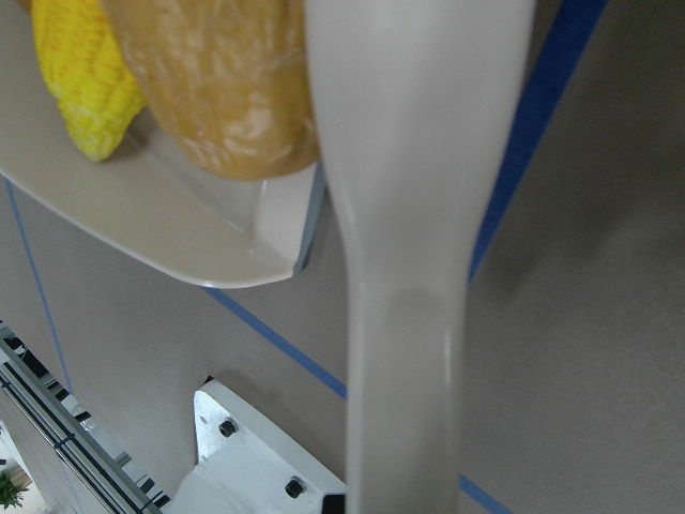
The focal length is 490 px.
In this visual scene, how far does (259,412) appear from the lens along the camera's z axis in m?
0.332

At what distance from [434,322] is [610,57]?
79mm

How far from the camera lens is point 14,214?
468 millimetres

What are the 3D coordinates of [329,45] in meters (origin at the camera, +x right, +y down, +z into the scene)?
(-0.003, -0.043, 0.102)

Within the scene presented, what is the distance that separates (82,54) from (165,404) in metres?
0.352

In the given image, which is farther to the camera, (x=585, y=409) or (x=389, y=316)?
(x=585, y=409)

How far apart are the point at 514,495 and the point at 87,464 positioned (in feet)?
4.012

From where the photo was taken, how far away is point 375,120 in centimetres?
10.2

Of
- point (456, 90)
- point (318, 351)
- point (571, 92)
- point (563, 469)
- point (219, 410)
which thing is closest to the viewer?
point (456, 90)

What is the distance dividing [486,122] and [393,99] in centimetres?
2.1

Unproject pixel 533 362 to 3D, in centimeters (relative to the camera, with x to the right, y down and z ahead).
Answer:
(6.8, 3.8, 17.7)

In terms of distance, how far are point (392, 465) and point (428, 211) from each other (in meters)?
0.055

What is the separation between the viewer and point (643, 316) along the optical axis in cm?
14.5

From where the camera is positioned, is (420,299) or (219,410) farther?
(219,410)

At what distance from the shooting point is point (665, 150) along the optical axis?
12.3 centimetres

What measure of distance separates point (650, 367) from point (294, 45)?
0.139 metres

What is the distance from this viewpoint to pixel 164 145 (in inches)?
9.04

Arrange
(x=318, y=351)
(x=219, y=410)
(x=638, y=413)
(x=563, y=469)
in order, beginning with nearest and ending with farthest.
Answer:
1. (x=638, y=413)
2. (x=563, y=469)
3. (x=318, y=351)
4. (x=219, y=410)

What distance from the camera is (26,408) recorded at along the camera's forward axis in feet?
4.077

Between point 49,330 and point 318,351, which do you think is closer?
point 318,351

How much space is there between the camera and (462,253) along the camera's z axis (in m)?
0.112

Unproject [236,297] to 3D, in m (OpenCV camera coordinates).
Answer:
(-0.062, 0.024, 0.284)

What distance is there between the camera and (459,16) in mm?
93
